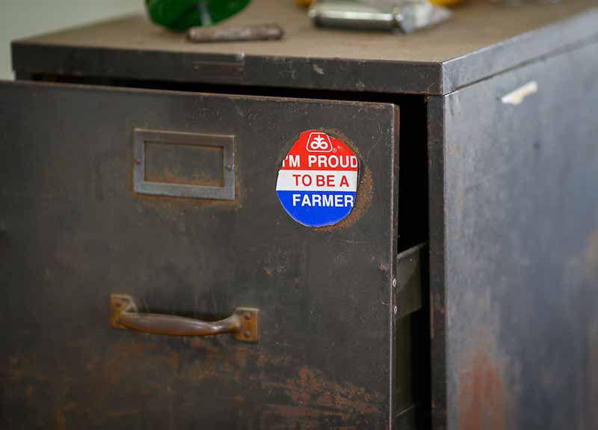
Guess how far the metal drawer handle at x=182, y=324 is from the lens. ~1.21 meters
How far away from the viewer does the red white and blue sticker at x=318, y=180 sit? ~1.17 meters
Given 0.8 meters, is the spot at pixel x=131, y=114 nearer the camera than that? No
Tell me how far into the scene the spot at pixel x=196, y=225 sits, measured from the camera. ~1.21 meters
